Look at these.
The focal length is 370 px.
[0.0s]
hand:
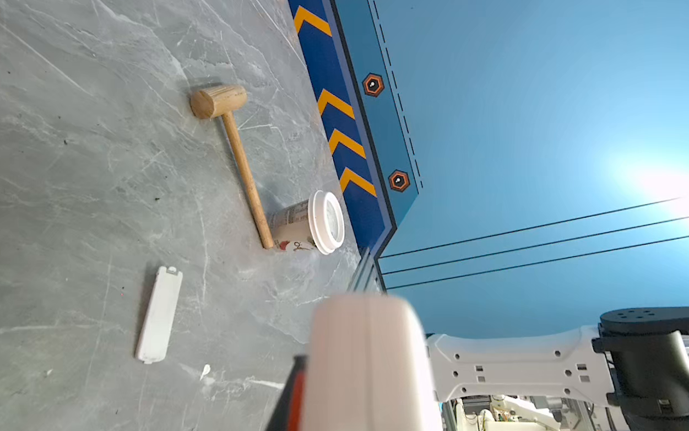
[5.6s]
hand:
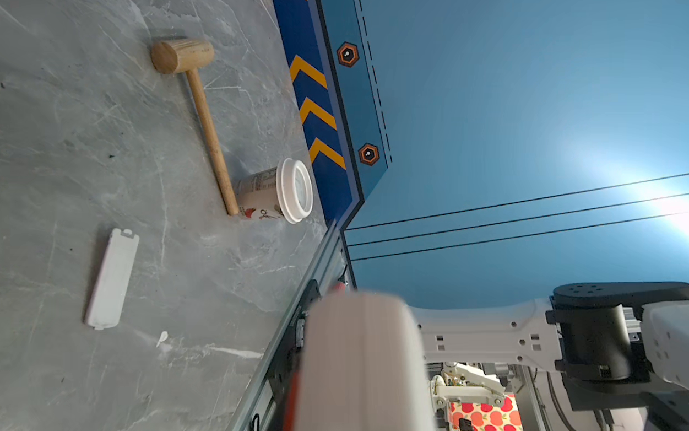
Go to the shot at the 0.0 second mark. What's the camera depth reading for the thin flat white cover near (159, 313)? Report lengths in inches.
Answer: about 11.4 inches
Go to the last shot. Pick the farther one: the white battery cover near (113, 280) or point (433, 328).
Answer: point (433, 328)
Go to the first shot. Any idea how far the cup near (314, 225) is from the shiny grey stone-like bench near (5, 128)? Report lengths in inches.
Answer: about 10.9 inches
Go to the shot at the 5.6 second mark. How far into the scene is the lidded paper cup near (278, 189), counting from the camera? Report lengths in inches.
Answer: about 16.2 inches
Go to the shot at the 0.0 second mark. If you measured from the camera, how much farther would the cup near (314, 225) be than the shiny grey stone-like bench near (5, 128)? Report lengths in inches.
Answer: about 8.6 inches
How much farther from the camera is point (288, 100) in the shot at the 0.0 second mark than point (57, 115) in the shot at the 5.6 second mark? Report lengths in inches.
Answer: 13.5 inches
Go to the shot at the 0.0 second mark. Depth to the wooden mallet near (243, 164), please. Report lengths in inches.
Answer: about 16.2 inches
